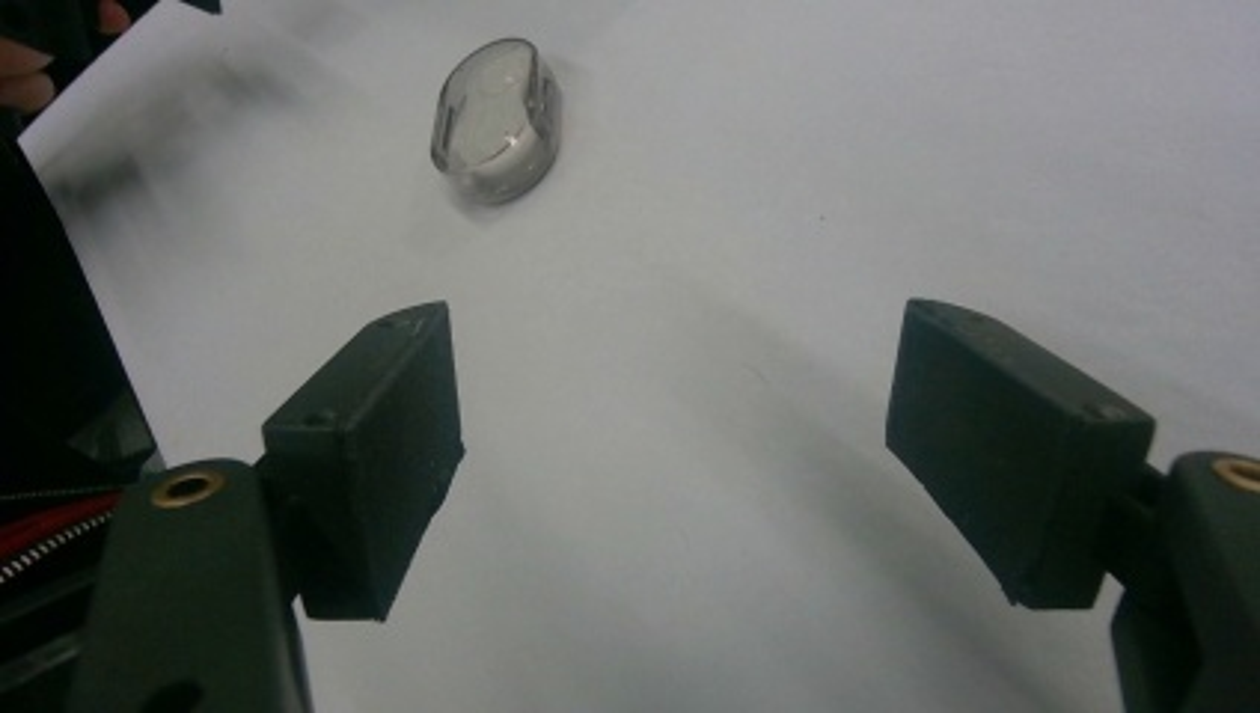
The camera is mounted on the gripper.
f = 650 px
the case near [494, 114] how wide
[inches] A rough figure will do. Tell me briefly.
Close to 2 in.
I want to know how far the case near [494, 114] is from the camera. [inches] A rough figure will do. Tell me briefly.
The case near [494, 114] sits about 8 in away.
